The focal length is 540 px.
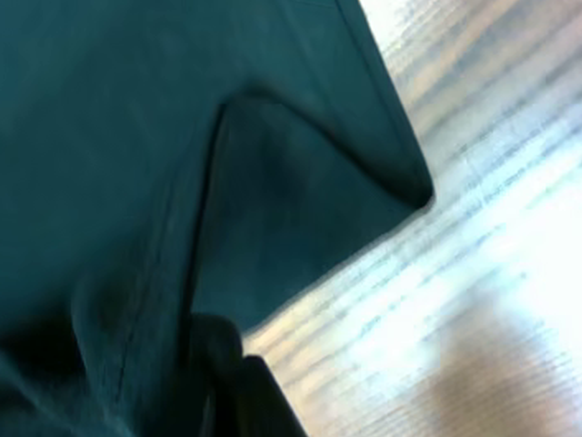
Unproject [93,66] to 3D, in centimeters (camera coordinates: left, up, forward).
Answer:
(7.5, 5.8, 19.3)

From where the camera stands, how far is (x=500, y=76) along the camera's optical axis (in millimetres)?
179

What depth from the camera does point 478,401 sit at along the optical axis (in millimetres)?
235

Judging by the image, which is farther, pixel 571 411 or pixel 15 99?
pixel 571 411

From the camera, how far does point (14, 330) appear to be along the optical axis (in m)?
0.256

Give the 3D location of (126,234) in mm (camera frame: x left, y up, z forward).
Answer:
(71, -7, 226)

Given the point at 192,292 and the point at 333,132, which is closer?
the point at 333,132

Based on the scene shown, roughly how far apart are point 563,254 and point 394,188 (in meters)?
0.063

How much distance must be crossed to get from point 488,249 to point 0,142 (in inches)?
7.82

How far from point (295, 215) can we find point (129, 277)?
0.083m

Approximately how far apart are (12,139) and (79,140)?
0.102 ft

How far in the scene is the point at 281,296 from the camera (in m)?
0.225

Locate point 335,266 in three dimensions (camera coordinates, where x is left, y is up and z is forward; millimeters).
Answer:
(-17, -19, 216)

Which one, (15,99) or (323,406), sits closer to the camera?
(15,99)

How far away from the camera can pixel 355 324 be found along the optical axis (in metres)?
0.227

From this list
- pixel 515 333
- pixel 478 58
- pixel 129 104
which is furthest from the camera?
pixel 515 333

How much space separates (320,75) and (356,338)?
11.0 centimetres

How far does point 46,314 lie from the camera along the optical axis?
0.249 m

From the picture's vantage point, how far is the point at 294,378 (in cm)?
24.3

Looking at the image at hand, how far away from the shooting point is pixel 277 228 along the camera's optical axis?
21.1 cm

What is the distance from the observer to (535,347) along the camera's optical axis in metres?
0.221

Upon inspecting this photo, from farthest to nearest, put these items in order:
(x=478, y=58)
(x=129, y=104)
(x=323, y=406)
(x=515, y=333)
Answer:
(x=323, y=406) → (x=515, y=333) → (x=129, y=104) → (x=478, y=58)

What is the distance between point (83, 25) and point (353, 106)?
4.06 inches
